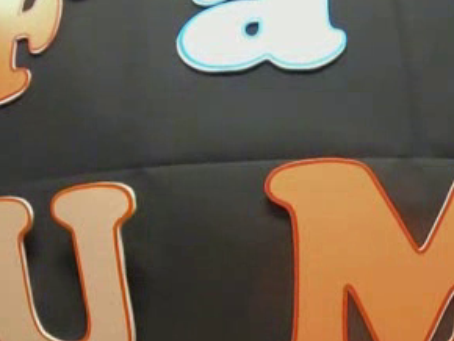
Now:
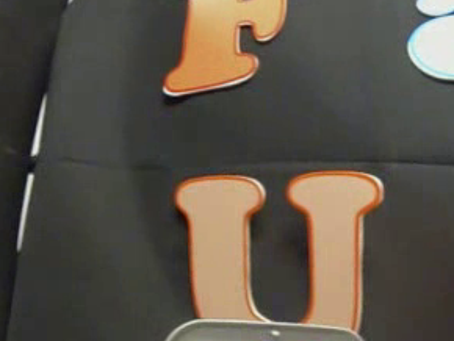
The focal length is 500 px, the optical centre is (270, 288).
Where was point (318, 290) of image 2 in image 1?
[91, 307]
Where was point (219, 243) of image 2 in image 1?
[2, 267]
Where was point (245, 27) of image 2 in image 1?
[21, 40]
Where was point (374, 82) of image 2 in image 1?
[143, 83]
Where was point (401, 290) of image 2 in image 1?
[173, 297]
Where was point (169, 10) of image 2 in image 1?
out of view
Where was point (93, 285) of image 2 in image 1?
out of view
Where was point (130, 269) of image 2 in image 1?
out of view
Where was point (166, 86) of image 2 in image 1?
out of view
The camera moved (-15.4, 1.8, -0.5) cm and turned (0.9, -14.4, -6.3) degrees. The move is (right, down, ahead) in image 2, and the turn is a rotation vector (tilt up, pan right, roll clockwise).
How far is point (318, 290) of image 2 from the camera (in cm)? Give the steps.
In image 1: (91, 307)
Lens distortion: too large to triangulate
Estimated depth ≈ 75.8 cm
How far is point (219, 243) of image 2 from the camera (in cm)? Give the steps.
In image 1: (2, 267)
Lens distortion: too large to triangulate
Estimated depth ≈ 83.1 cm
